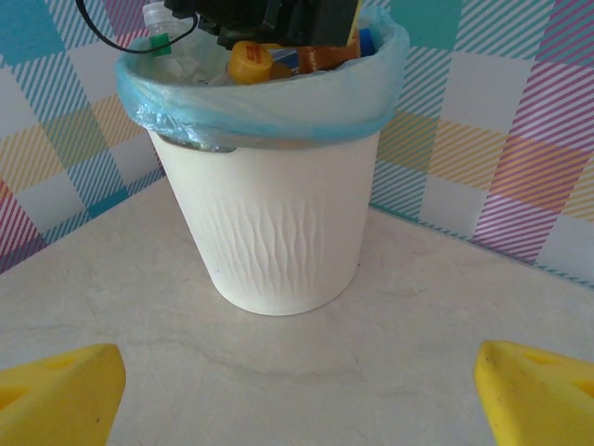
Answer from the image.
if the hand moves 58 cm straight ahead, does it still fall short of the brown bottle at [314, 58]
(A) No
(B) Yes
A
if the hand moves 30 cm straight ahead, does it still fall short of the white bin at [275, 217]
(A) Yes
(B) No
B
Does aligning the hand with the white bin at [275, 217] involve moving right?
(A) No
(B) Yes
A
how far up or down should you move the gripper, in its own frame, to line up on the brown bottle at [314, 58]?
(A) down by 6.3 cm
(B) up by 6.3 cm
B
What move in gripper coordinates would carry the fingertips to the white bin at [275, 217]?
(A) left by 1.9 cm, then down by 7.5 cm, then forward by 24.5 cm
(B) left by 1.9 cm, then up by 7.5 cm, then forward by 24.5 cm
A
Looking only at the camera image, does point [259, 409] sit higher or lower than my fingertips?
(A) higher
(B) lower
B
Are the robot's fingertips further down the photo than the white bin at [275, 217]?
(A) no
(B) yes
B
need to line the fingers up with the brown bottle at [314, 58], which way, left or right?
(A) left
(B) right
B
